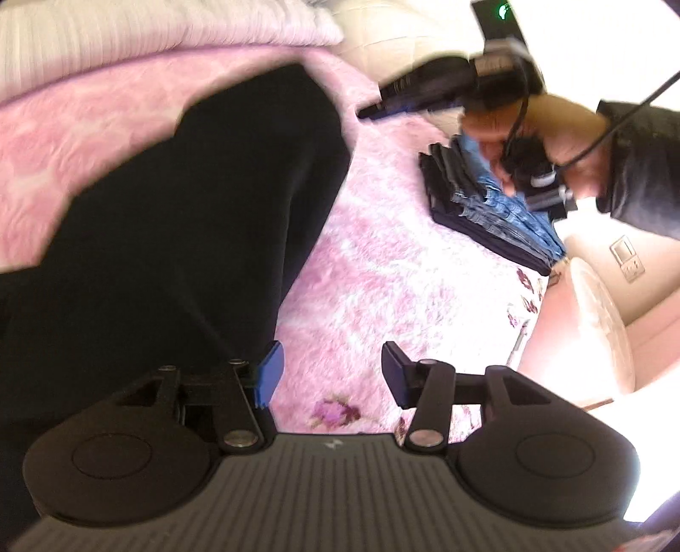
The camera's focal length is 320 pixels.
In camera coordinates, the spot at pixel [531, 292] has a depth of 53 cm.
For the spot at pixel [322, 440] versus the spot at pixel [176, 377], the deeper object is the spot at pixel [176, 377].
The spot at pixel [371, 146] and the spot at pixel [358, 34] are 54 cm apart.
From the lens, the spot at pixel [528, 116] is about 19 cm away.
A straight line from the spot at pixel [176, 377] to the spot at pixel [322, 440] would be 5 cm long.
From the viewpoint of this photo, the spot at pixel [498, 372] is 9 cm away.
